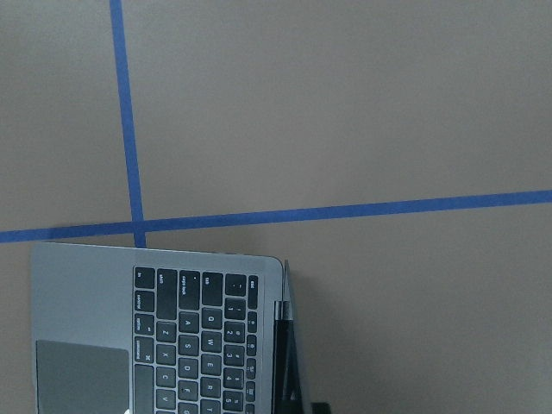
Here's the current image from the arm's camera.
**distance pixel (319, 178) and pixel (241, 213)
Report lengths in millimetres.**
Roughly 71 mm

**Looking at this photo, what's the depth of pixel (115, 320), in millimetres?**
Roughly 334 mm

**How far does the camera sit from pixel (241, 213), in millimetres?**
Roughly 336 mm

